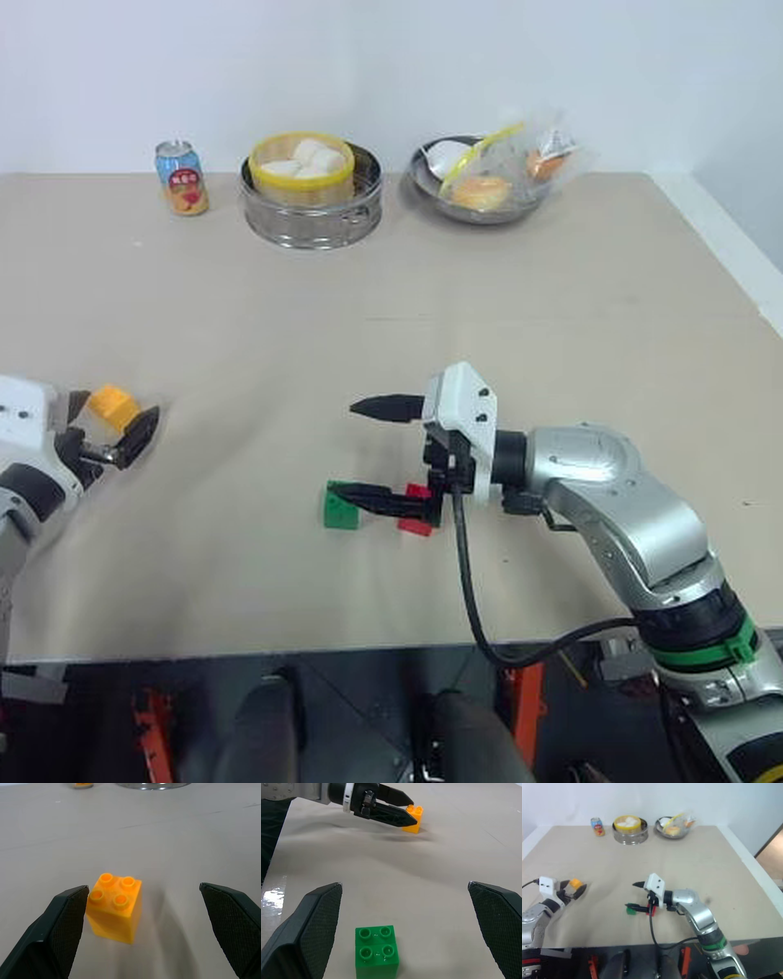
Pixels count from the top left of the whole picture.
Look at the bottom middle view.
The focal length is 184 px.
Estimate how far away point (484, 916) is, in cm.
8.7
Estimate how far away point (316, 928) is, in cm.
6.8
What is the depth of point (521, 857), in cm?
30.3
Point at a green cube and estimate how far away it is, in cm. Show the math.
Position in the image: (376, 952)
Endpoints: (355, 953), (398, 953)
Span in pixels = 398 - 355 = 43 px
Actual span ~ 3.2 cm
Distance = focal length * actual span / span in pixels = 184 * 3.2 / 43 = 13.7 cm
